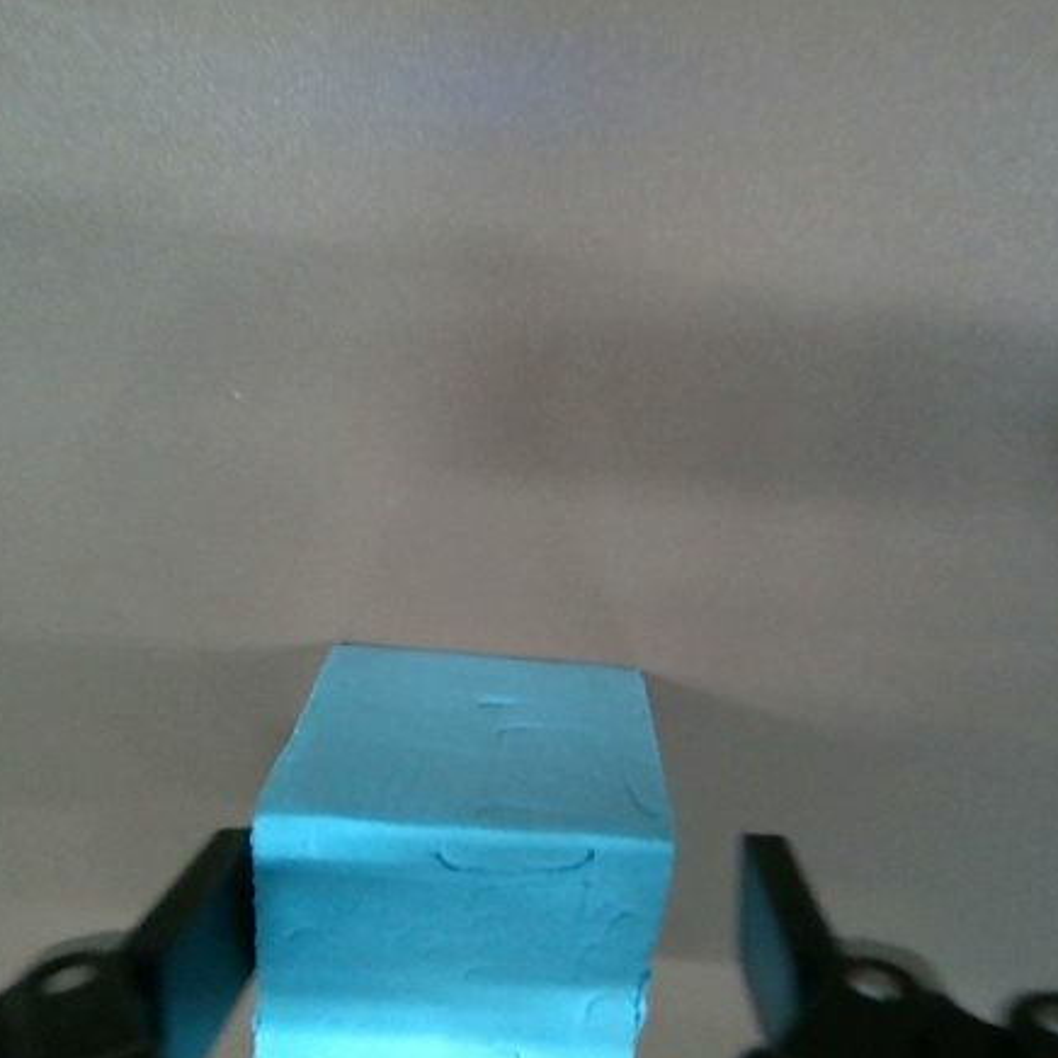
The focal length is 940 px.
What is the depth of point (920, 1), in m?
0.153
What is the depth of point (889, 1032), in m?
0.099
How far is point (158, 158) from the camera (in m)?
0.160
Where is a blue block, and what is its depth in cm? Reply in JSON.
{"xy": [464, 821], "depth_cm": 13.5}
